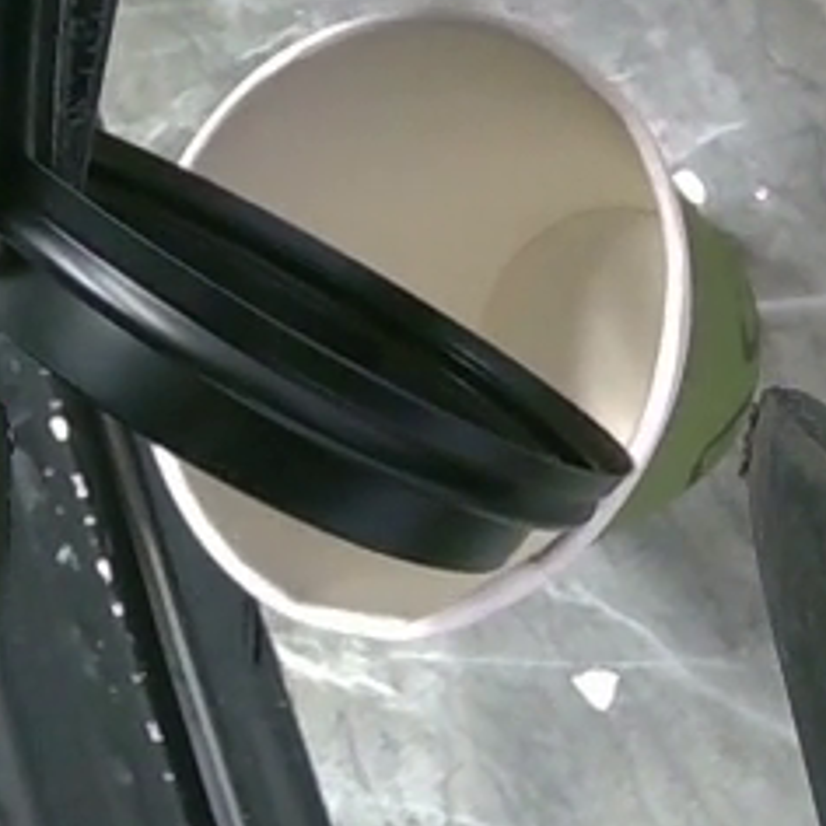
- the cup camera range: 21.7cm
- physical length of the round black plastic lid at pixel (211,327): 6.8cm
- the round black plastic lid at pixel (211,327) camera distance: 13.6cm
